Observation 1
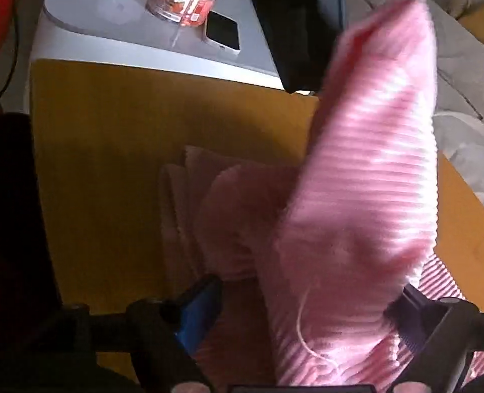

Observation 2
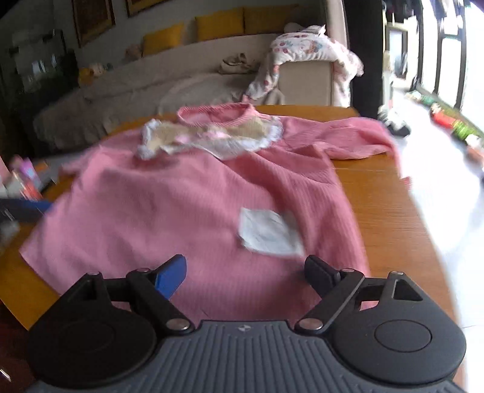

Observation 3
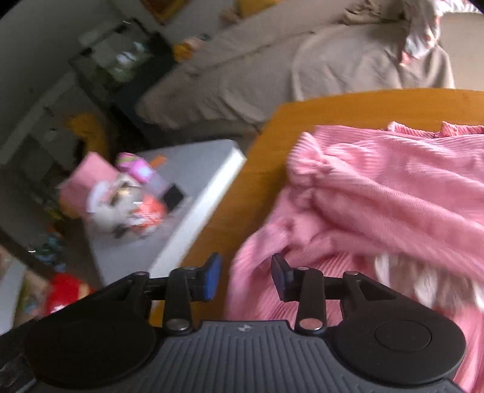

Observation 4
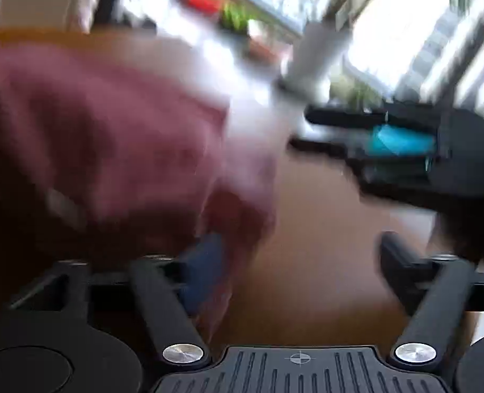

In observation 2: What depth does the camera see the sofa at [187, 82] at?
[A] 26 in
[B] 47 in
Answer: [B]
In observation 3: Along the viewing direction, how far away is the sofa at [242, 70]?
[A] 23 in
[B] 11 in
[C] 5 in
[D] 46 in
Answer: [D]
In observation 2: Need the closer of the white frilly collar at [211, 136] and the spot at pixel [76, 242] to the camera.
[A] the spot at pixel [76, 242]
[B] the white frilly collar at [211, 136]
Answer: [A]
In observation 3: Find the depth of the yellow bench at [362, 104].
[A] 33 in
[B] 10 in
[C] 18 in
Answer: [B]
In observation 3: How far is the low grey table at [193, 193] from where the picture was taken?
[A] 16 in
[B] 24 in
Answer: [B]
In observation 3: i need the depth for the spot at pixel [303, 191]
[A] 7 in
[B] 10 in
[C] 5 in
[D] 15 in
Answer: [A]
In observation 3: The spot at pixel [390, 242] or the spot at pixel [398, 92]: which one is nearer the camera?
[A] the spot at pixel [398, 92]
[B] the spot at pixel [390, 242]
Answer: [B]
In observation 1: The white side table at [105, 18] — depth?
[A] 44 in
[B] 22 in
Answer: [B]
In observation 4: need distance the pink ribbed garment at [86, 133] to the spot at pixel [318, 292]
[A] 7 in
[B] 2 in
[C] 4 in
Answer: [A]
